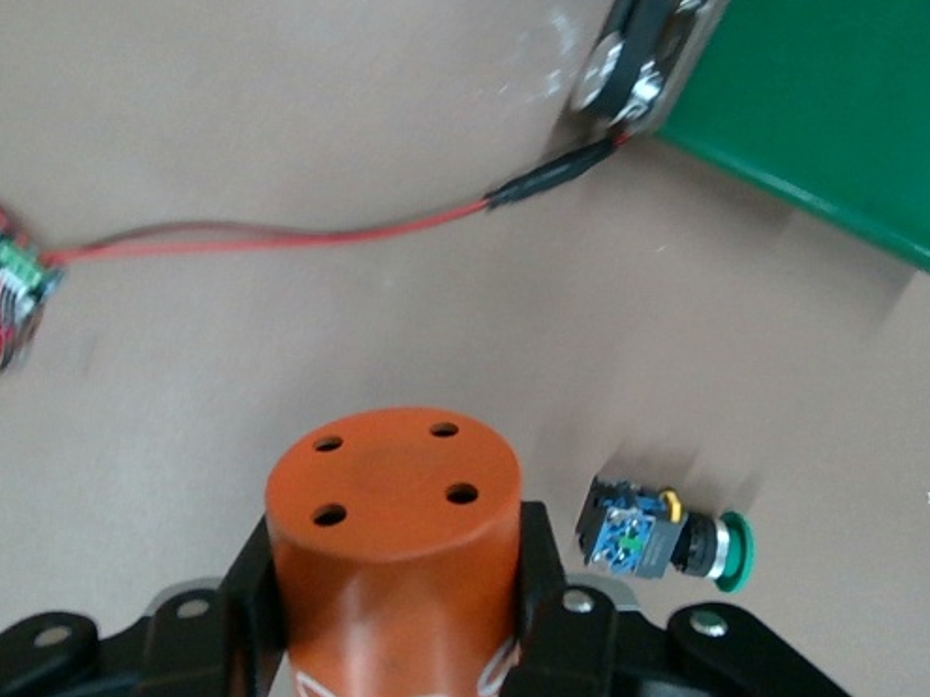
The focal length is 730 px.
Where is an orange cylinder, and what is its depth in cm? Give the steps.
Position in the image: (391, 504)
Edge pixels: (273, 557), (517, 557)
Span in the image = 517 - 273 = 244 px
True span: about 4.1 cm
Distance from the camera = focal length * true span / span in the image = 730 * 4.1 / 244 = 12.3 cm
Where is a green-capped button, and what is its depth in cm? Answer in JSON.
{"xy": [667, 534], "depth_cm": 33.8}
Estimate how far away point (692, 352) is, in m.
0.345
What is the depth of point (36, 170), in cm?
30.2
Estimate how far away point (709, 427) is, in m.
0.357
